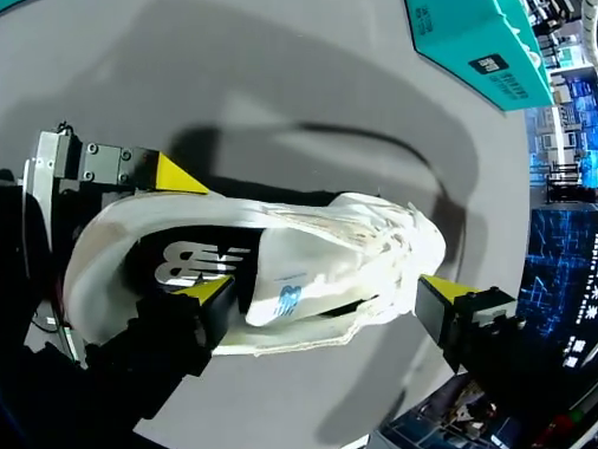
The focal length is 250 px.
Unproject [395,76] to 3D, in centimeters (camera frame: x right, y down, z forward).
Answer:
(11.2, -17.3, 24.1)

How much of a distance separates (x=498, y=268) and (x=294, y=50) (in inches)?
22.95

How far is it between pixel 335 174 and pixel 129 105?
0.614 feet

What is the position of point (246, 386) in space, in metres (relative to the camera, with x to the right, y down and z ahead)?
(-0.056, 0.164, 0.209)

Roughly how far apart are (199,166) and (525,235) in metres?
0.851

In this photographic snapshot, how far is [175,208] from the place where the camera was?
11.2 cm

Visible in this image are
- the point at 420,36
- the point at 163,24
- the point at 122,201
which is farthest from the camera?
the point at 420,36

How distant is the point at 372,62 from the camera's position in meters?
0.226

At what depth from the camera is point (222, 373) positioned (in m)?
0.198

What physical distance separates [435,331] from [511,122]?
658 millimetres

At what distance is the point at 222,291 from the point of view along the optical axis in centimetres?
10.1

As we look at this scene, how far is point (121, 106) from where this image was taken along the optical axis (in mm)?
139

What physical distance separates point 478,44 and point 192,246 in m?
0.380

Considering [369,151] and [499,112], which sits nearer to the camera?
[369,151]

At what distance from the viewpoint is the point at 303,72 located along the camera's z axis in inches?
7.73

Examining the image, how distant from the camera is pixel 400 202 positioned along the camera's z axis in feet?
0.858

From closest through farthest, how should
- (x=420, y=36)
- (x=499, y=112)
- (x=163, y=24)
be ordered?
(x=163, y=24) → (x=420, y=36) → (x=499, y=112)

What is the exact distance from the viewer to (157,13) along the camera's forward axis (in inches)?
5.18

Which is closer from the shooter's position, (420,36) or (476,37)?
(476,37)

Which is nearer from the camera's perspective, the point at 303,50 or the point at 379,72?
the point at 303,50

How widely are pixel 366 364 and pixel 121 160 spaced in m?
0.321

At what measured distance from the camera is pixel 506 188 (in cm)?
41.6

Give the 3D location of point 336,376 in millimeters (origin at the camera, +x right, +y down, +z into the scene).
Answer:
(38, 181, 255)
